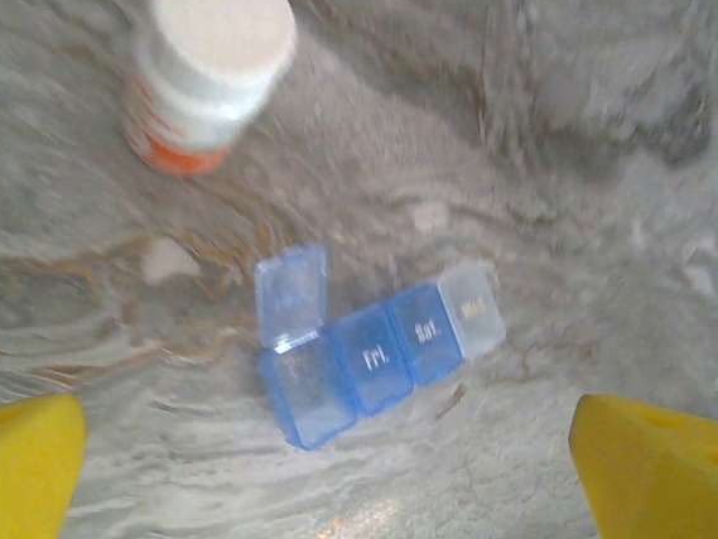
Horizontally, relative to the bottle near (207, 53), is the pill box near (377, 343) left or right in the picture?
Answer:
Right
If the robot picked up the pill box near (377, 343), which way would it have to carry it in the image to reach the bottle near (207, 53), down or up?
Answer:
Up
The bottle near (207, 53) is the target. Does the pill box near (377, 343) need to go farther from the camera or closer to it to reach it? Answer with one word.
Answer:
Closer
